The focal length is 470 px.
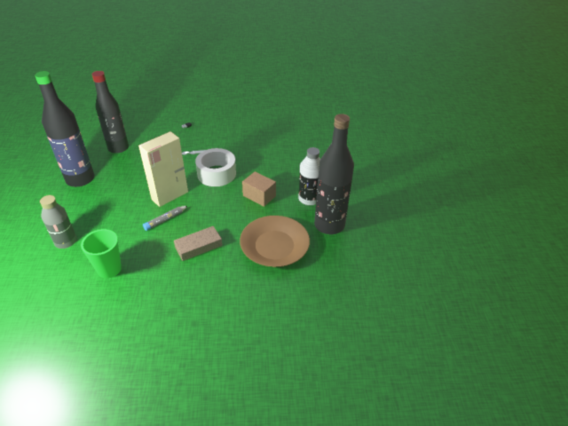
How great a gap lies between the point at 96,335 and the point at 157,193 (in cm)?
37.7

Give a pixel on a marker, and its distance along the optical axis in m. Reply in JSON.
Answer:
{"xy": [163, 217], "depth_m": 1.141}

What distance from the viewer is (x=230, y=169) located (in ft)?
4.060

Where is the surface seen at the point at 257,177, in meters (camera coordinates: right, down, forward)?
(-0.067, -0.092, 1.206)

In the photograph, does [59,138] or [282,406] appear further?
[59,138]

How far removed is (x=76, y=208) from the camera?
1.182 metres

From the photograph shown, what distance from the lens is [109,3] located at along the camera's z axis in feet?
7.138

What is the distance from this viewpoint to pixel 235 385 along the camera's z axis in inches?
33.59

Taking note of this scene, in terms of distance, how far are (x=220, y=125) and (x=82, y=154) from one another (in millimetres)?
428

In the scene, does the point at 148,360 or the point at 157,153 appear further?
the point at 157,153

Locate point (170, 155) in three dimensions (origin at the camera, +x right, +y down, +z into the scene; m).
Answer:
(-0.271, -0.137, 1.126)

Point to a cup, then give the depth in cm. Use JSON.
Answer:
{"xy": [106, 260], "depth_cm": 97.8}

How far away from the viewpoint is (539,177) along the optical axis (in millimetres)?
1301

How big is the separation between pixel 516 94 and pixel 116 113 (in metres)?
1.314

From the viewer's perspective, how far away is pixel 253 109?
60.28 inches

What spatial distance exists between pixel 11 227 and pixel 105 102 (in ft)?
1.282

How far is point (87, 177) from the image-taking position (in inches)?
48.81

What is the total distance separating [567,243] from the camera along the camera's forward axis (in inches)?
44.20

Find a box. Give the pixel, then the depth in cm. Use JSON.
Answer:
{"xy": [198, 243], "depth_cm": 106.9}

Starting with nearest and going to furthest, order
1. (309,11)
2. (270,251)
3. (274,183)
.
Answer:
1. (270,251)
2. (274,183)
3. (309,11)
